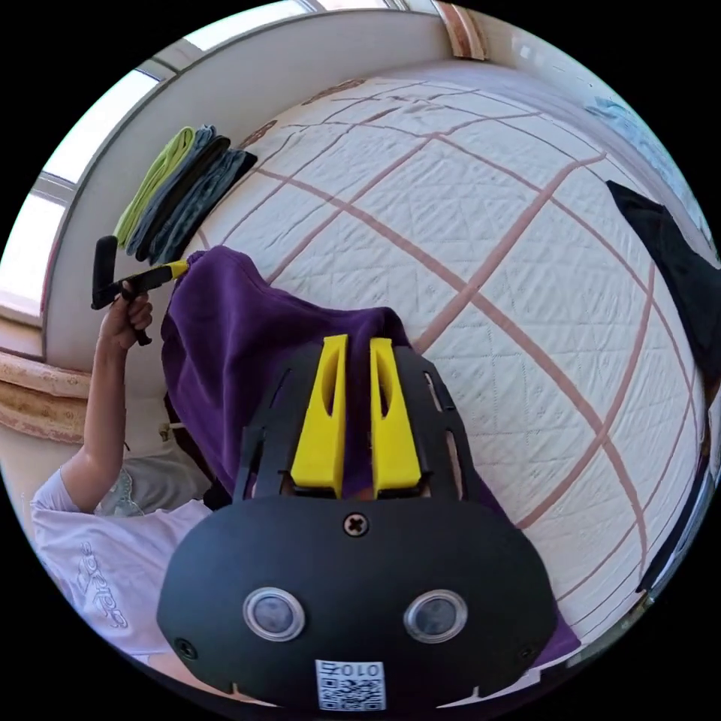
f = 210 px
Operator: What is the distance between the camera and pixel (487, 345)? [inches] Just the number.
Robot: 5.5
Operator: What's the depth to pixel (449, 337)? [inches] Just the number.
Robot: 5.9
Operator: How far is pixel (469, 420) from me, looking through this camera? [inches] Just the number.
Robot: 5.4
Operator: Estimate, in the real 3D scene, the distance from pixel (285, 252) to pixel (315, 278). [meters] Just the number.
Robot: 0.064
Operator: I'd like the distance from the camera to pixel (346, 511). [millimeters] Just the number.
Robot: 48
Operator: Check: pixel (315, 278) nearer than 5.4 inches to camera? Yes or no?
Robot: No
